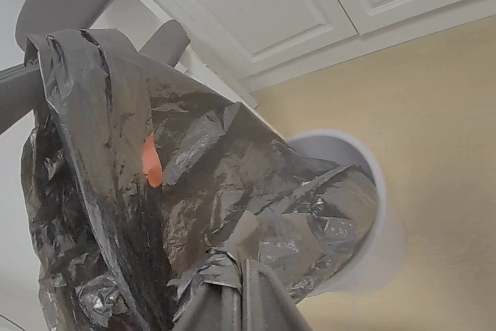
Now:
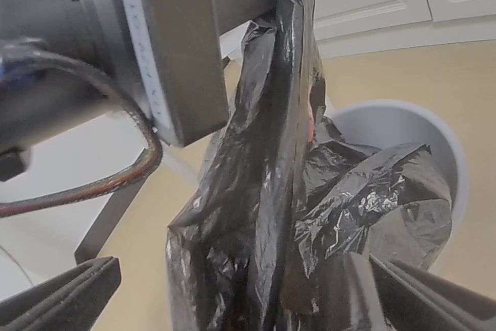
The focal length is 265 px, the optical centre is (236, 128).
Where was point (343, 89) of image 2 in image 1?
[290, 112]
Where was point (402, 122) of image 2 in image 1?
[330, 145]
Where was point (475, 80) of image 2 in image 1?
[406, 80]
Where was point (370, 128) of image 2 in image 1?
[307, 154]
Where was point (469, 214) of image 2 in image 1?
[418, 204]
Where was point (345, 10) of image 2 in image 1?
[279, 41]
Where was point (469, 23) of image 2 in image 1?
[391, 29]
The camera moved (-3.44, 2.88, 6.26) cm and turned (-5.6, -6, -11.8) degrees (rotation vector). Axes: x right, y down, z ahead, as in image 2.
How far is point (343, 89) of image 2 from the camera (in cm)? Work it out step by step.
In image 1: (290, 112)
Lens distortion: too large to triangulate
Depth ≈ 72.6 cm
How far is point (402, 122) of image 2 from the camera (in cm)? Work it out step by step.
In image 1: (330, 145)
Lens distortion: too large to triangulate
Depth ≈ 29.5 cm
